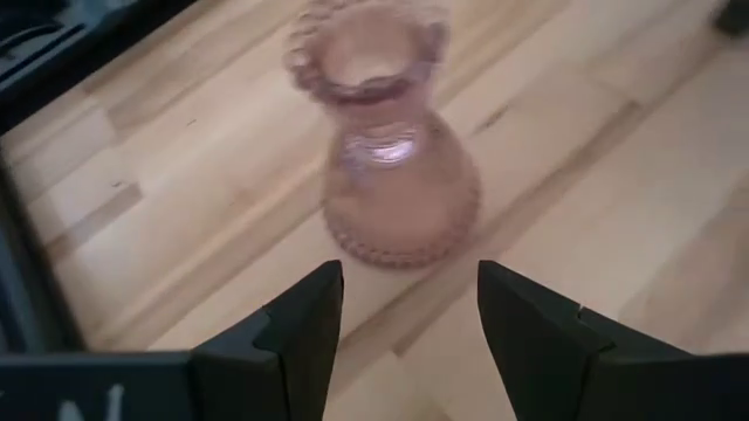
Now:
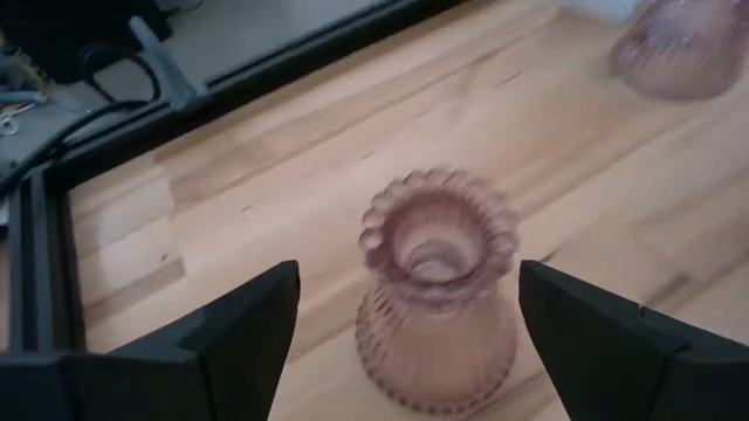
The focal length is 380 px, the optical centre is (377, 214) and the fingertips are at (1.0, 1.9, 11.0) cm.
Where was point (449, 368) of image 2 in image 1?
[418, 217]
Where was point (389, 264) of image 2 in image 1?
[323, 84]
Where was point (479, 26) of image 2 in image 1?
out of view
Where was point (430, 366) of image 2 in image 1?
[398, 216]
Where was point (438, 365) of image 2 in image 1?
[406, 214]
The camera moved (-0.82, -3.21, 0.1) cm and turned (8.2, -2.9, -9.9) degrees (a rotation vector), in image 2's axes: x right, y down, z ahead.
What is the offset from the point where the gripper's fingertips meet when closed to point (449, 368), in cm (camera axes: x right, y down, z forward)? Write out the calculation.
Same point in image 1: (418, 217)
Lens distortion: small
With the camera's turn undone = (418, 217) rotated by (-8.2, 2.9, 9.9) degrees = (432, 281)
Parallax in y = 281 - 368 = -87 px
Pixels from centre = 281 - 214 = 67 px
Depth = (focal length · move down - pixels from centre · move ahead) / parallax = (380 · (-3.21) - 67 · 0.1) / (-87) = (-1219.8 - 6.7) / (-87) = -1226.5 / (-87) = 14.1 cm
Right of the camera = (x - centre x) · depth / focal length = (449 - 377) · 14.1 / 380 = 2.7 cm
Down from the camera = (y - centre y) · depth / focal length = (368 - 214) · 14.1 / 380 = 5.7 cm
From the fingertips = (right, down, depth) - fingertips = (2.7, 5.7, 14.1) - (1.0, 1.9, 11.0) = (1.7, 3.8, 3.1) cm
Between the fingers? no
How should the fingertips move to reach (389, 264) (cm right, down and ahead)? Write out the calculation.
Same point in image 1: (323, 84)
Lens distortion: small
With the camera's turn undone = (323, 84) rotated by (-8.2, 2.9, 9.9) degrees = (362, 137)
Parallax in y = 137 - 264 = -127 px
Pixels from centre = 137 - 214 = -77 px
Depth = (focal length · move down - pixels from centre · move ahead) / parallax = (380 · (-3.21) - (-77) · 0.1) / (-127) = (-1219.8 - (-7.7)) / (-127) = -1212.1 / (-127) = 9.5 cm
Right of the camera = (x - centre x) · depth / focal length = (389 - 377) · 9.5 / 380 = 0.3 cm
Down from the camera = (y - centre y) · depth / focal length = (264 - 214) · 9.5 / 380 = 1.2 cm
From the fingertips = (right, down, depth) - fingertips = (0.3, 1.2, 9.5) - (1.0, 1.9, 11.0) = (-0.7, -0.7, -1.5) cm
Between the fingers? maybe
